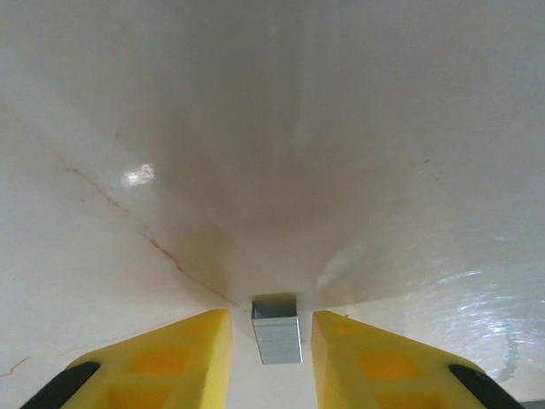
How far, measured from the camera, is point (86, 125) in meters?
0.06

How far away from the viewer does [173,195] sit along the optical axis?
0.239 feet

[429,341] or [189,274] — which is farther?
[429,341]

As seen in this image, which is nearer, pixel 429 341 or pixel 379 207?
pixel 379 207

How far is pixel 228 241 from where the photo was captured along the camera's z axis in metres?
0.08

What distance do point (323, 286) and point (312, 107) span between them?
1.97 inches

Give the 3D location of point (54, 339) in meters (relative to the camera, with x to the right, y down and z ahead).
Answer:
(-0.069, 0.043, 0.108)

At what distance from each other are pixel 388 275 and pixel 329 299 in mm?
17

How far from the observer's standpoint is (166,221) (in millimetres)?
77

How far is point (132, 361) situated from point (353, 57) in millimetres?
67

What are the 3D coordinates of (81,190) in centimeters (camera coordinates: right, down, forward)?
(-4.0, -0.3, 7.2)

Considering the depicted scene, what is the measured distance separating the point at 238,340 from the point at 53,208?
2.59 inches

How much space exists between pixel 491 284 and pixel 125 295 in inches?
3.90

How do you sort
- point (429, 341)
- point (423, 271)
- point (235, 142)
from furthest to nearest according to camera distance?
point (429, 341) → point (423, 271) → point (235, 142)

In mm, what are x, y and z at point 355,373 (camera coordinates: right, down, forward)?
(15, 30, 61)

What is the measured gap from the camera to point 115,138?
0.06 meters

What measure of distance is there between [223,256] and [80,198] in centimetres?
3.4

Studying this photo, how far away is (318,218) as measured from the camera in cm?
7.7

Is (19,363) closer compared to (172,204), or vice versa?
(172,204)

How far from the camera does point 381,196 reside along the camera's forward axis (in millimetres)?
73

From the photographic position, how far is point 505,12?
5.2 cm

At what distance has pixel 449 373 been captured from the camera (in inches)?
2.39

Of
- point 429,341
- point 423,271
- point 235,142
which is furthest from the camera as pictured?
point 429,341
